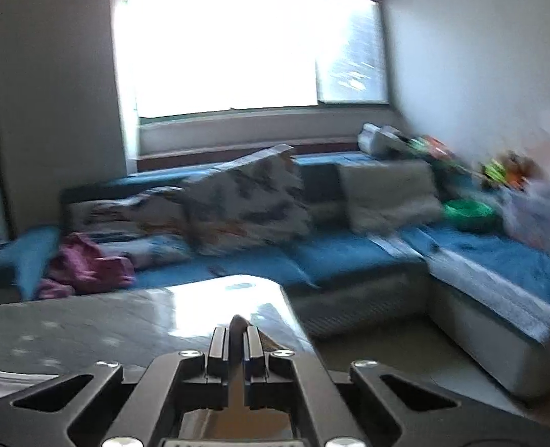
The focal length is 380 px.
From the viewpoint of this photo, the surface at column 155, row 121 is 260 cm away.
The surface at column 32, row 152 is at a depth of 182 cm.
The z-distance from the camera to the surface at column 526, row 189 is 154 cm.
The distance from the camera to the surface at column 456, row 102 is 226 cm.
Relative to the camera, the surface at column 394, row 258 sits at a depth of 163 cm.
